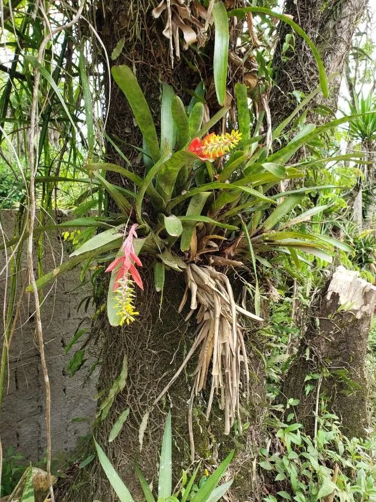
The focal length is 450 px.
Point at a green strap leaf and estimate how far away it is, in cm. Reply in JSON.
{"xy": [137, 107], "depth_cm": 113.4}
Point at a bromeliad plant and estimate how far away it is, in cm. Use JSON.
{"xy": [204, 222], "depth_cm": 126.4}
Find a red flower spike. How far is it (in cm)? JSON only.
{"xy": [127, 261], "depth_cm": 99.2}
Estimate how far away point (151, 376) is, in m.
1.337
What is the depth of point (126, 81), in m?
1.074
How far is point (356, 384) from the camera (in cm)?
166.3
